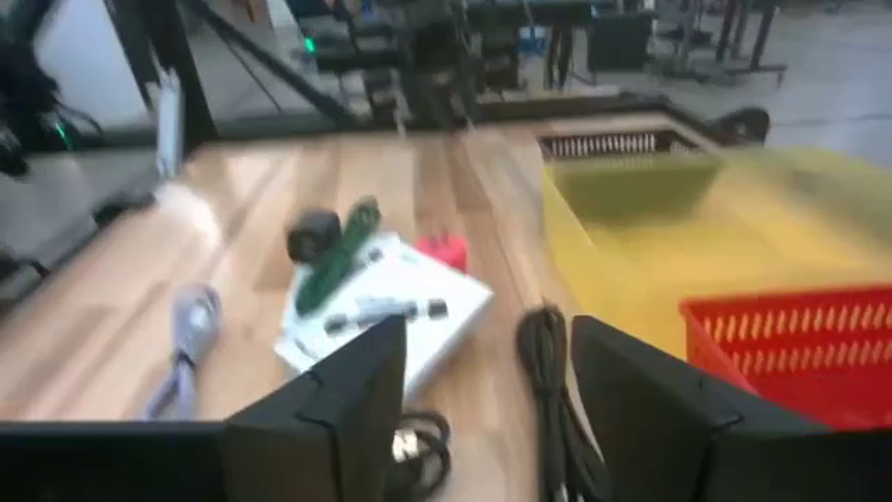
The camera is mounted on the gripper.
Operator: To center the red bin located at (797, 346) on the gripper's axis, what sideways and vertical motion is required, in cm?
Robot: 18.6 centimetres to the right, 8.2 centimetres down
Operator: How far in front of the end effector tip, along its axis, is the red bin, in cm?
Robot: 12.3 centimetres
